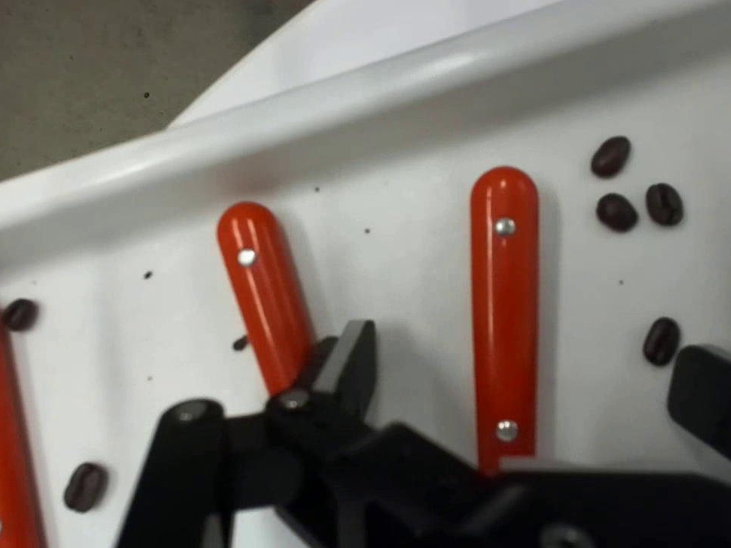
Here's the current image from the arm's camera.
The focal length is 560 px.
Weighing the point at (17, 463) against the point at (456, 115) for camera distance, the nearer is the point at (456, 115).
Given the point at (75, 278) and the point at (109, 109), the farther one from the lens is the point at (109, 109).
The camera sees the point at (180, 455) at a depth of 9.9 cm.
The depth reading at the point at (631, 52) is 13.3 cm.
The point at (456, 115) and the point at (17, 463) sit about 15.5 cm from each other.
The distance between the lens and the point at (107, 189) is 14.7 cm.
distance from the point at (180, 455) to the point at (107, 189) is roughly 7.9 cm
